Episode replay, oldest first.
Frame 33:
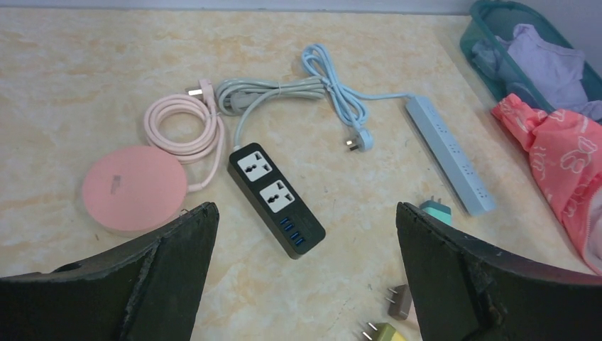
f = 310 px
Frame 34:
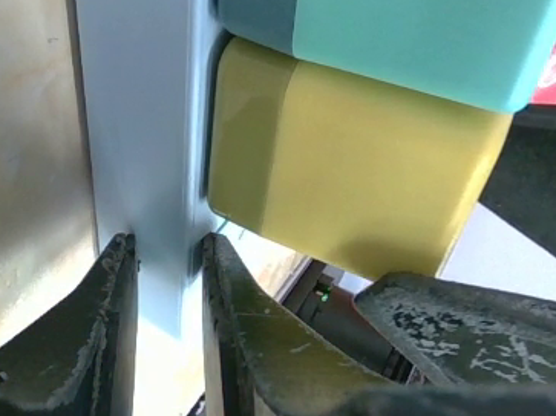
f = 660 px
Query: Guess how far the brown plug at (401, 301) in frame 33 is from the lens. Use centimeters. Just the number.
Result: 37.7
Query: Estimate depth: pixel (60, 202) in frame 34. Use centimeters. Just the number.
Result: 13.5
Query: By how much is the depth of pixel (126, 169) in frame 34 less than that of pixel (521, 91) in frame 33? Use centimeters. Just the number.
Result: 47.2
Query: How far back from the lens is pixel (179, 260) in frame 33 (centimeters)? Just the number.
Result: 10.4
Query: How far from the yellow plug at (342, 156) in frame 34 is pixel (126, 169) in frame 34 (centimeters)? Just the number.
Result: 4.7
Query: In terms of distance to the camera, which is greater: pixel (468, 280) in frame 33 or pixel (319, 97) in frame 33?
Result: pixel (319, 97) in frame 33
